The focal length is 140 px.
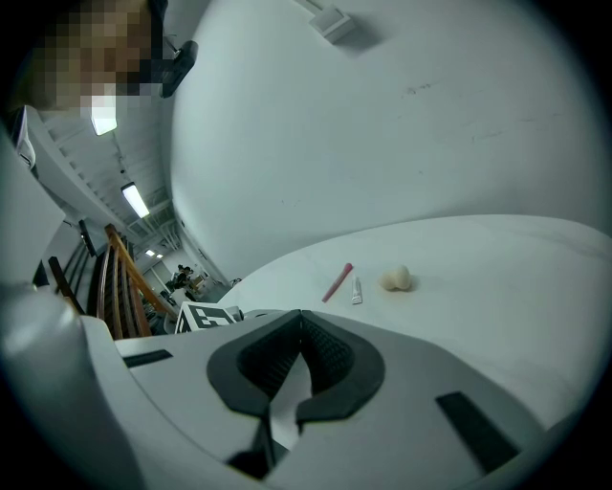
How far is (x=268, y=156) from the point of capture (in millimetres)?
531

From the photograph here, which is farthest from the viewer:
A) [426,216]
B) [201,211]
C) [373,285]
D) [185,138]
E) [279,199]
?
[201,211]

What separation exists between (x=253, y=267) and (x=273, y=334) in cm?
131.6

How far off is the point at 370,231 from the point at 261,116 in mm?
580

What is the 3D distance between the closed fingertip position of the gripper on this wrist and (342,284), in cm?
23.6

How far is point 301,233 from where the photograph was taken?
67.2cm

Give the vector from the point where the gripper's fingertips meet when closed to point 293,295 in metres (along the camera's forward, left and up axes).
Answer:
(0.275, 0.019, -0.094)

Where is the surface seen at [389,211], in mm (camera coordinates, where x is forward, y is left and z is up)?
(393, -262, 92)

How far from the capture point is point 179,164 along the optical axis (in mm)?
1167

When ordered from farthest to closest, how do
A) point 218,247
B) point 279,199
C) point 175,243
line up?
1. point 175,243
2. point 218,247
3. point 279,199

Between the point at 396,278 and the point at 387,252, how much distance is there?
129 millimetres

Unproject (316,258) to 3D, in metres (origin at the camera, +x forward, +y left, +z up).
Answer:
(0.488, -0.049, -0.059)

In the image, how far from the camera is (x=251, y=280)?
63.7 centimetres

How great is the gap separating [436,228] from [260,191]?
70.4 centimetres

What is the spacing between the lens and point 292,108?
0.367 meters

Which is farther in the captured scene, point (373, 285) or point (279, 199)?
point (279, 199)

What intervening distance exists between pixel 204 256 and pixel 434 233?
12.086 feet

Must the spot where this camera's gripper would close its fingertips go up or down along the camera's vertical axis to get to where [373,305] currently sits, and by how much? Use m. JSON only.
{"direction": "down", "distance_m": 0.060}

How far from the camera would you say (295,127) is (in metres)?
0.403

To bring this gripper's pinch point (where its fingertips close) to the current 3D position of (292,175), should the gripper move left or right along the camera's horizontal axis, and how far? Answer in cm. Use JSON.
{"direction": "left", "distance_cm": 3.3}

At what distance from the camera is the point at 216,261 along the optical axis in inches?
91.61

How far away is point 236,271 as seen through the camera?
1.794 m

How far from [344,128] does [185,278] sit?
214.38 inches

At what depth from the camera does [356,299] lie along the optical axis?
0.262 metres

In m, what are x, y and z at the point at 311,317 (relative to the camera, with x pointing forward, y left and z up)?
(0.096, -0.006, -0.054)

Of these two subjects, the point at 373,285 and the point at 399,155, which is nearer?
the point at 373,285
